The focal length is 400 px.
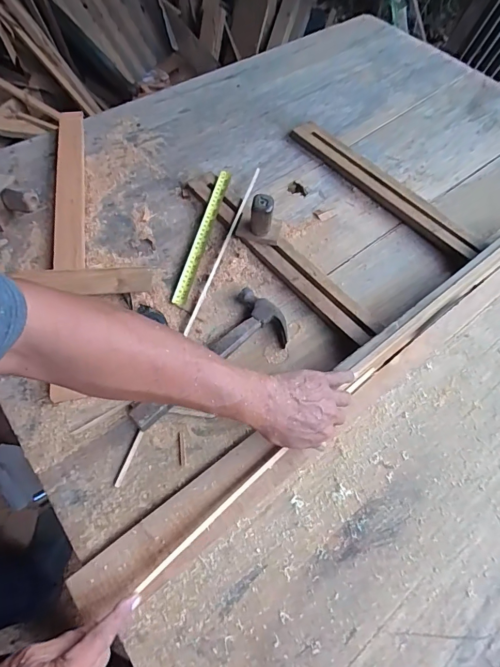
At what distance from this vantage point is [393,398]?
22.41 inches

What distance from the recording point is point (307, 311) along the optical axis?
0.633m

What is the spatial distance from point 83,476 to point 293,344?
0.341m

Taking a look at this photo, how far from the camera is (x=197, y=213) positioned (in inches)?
28.78

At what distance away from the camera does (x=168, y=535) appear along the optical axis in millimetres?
458

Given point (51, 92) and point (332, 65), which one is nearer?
point (332, 65)

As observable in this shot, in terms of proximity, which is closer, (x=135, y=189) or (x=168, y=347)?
(x=168, y=347)

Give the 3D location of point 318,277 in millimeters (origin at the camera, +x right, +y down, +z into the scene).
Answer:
(112, -91, 651)

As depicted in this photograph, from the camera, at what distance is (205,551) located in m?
0.461

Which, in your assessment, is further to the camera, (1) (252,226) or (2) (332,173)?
(2) (332,173)

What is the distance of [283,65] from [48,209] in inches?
27.54

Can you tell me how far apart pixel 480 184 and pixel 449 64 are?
452mm

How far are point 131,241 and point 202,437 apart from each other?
1.232ft

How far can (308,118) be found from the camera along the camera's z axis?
889 millimetres

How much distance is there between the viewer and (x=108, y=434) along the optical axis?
527mm

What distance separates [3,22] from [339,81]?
5.299 ft

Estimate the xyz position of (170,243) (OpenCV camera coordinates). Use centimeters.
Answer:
(-14.1, -15.9, 70.1)

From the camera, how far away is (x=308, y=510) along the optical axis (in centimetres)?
49.0

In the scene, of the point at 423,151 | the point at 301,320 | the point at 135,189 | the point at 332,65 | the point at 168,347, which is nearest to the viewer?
the point at 168,347

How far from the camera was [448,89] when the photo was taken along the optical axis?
0.981 m

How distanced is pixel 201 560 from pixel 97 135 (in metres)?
0.839

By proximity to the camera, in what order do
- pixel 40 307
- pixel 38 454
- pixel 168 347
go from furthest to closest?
1. pixel 38 454
2. pixel 168 347
3. pixel 40 307

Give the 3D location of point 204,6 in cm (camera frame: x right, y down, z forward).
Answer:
(-23.6, -170.6, 207.2)
